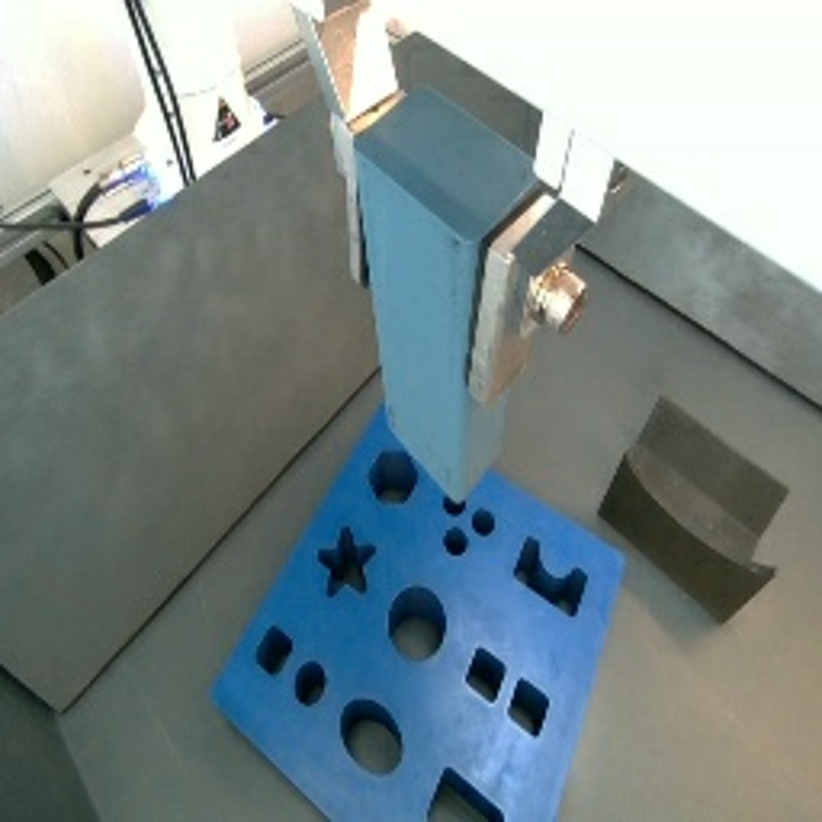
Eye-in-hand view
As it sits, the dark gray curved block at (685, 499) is 6.4 cm tall.
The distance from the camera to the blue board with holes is 40.3 cm.
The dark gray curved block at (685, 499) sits 46.3 cm from the camera.
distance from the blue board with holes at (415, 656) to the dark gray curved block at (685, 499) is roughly 27.3 cm
